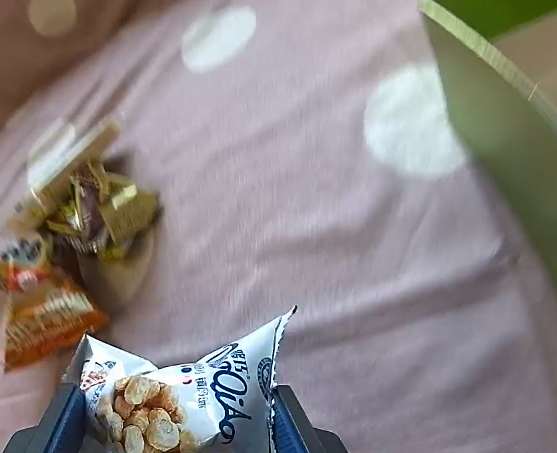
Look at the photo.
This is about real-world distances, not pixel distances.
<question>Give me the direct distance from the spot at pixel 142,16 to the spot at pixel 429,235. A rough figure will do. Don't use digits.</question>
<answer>Forty-three centimetres</answer>
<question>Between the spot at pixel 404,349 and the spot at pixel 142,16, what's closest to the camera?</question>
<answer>The spot at pixel 404,349</answer>
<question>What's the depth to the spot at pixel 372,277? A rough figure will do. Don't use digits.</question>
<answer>Eighteen centimetres</answer>
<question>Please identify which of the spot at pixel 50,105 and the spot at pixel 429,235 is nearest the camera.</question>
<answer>The spot at pixel 429,235</answer>
